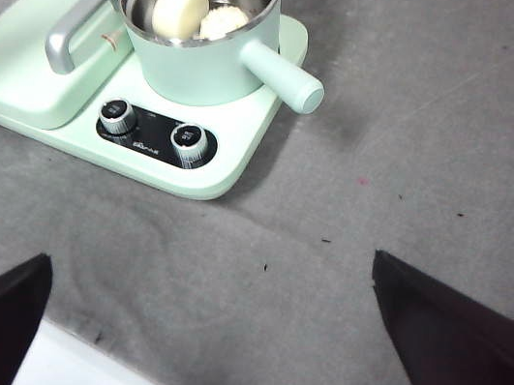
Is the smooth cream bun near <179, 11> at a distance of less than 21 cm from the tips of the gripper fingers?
nope
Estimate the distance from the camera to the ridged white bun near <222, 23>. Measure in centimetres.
43 cm
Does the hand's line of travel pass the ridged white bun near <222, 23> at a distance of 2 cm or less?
nope
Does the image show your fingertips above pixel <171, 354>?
yep
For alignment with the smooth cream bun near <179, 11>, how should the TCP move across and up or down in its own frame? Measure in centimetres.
left 3 cm / up 5 cm
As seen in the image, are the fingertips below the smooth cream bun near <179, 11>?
yep
